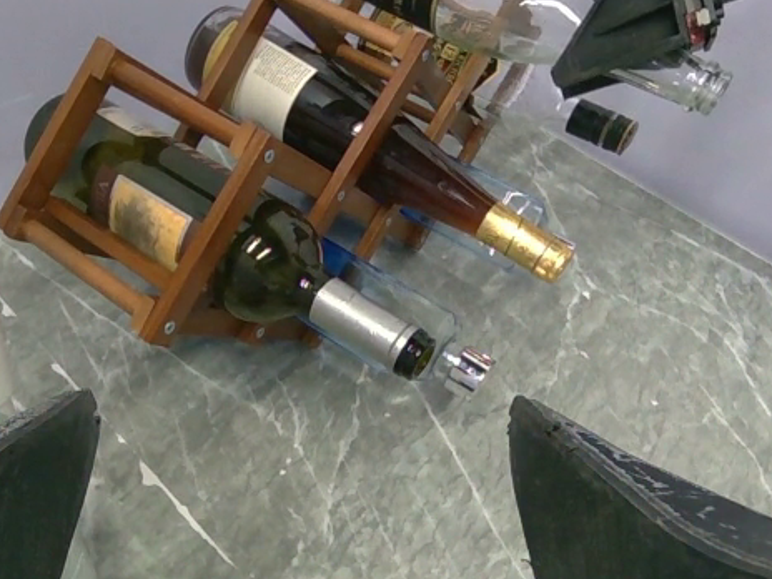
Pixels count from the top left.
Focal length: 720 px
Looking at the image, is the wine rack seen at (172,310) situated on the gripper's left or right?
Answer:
left
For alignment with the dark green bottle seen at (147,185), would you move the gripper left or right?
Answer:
left
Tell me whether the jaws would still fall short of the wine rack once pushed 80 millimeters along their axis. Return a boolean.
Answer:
true
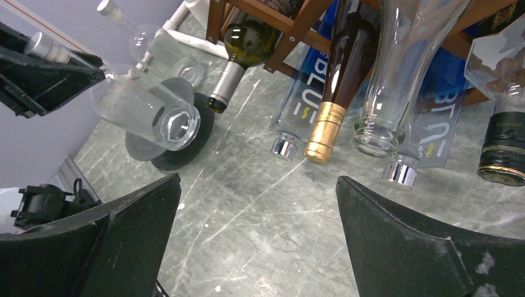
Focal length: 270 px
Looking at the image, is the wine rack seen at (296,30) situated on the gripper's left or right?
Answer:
right
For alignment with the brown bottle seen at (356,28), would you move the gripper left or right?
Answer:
right
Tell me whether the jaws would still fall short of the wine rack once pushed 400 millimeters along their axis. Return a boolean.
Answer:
false
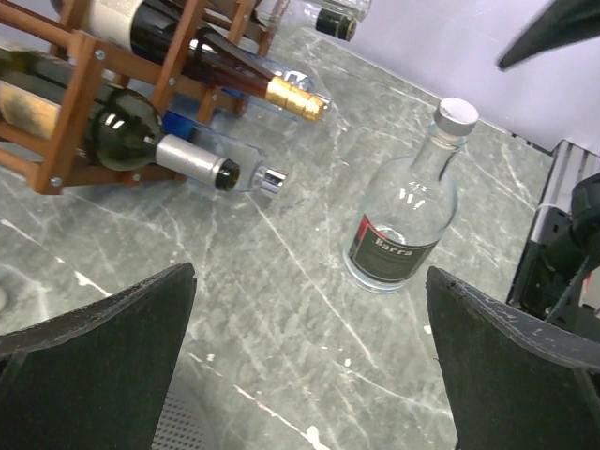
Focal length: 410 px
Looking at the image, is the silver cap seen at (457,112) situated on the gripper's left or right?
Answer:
right
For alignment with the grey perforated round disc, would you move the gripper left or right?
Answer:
left
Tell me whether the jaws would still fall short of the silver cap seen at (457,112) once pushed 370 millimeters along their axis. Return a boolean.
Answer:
false
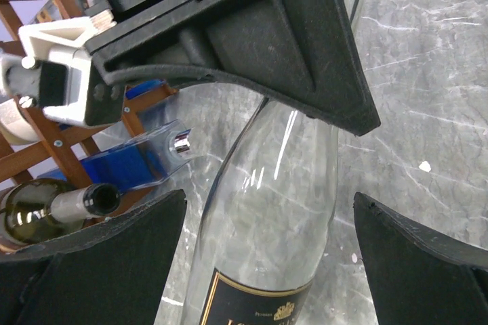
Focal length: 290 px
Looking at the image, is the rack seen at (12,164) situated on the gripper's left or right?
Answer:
left
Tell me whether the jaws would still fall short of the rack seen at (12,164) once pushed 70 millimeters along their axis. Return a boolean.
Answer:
true
